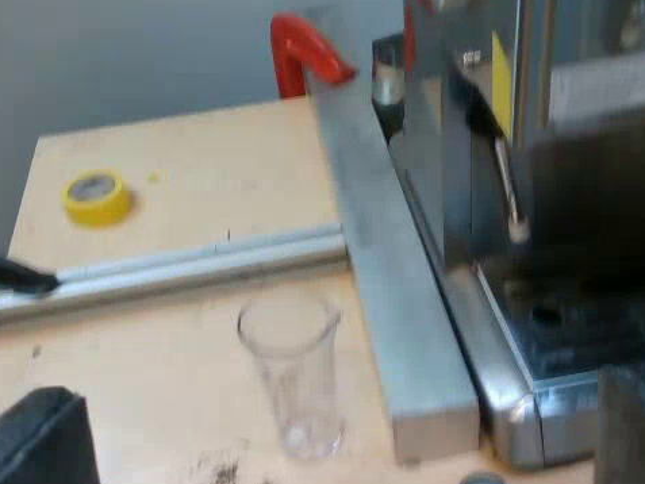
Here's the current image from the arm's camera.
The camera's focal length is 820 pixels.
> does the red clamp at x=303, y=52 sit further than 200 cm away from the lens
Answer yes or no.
no
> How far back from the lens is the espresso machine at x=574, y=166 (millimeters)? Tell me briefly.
From the viewpoint of this photo, the espresso machine at x=574, y=166 is 513 mm away.
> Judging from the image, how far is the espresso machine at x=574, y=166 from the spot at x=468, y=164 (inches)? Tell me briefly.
distance from the espresso machine at x=574, y=166 to the spot at x=468, y=164 is roughly 2.7 in
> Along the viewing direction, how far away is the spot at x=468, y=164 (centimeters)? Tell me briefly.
The spot at x=468, y=164 sits 50.1 cm from the camera.
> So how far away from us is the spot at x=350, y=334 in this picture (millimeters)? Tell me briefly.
The camera sees the spot at x=350, y=334 at a depth of 586 mm.
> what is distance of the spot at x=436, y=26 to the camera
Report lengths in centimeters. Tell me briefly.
The range from the camera to the spot at x=436, y=26 is 46.1 cm.
